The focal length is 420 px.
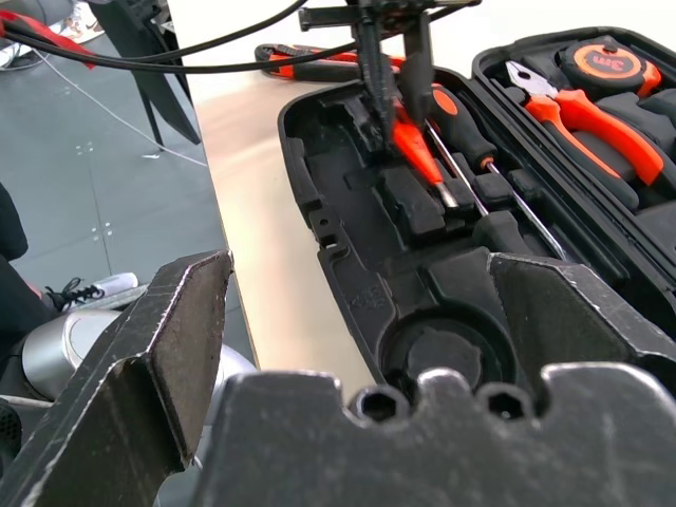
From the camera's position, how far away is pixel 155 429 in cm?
6.4

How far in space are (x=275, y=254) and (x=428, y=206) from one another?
0.308ft

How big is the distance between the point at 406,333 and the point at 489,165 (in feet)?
0.418

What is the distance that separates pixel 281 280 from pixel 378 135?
0.118 metres

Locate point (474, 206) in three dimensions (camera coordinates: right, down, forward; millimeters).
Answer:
(80, -25, 240)

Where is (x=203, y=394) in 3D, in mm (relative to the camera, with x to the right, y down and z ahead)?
(-25, 27, 80)

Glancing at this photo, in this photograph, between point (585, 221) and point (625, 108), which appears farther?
point (625, 108)

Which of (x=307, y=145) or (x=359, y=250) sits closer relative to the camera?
(x=359, y=250)

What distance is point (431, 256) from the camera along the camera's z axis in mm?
235

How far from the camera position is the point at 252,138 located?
0.324m

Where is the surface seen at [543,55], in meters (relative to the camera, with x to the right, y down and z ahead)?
(0.161, -0.151, 0.322)

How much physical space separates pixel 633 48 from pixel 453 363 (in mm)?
297

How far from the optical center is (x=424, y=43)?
0.250 meters

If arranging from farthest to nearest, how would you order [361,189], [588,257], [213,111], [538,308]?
[213,111] → [361,189] → [588,257] → [538,308]

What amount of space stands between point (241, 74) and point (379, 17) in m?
0.181

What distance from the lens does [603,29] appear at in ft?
1.078

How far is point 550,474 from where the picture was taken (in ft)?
0.130

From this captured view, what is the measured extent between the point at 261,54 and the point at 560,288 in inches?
14.40

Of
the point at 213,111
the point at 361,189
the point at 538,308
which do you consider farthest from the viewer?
the point at 213,111

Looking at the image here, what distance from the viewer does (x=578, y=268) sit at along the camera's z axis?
7.6 centimetres

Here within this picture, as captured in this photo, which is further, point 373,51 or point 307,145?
point 307,145

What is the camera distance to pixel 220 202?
0.285 metres

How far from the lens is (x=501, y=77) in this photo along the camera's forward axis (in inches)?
12.46
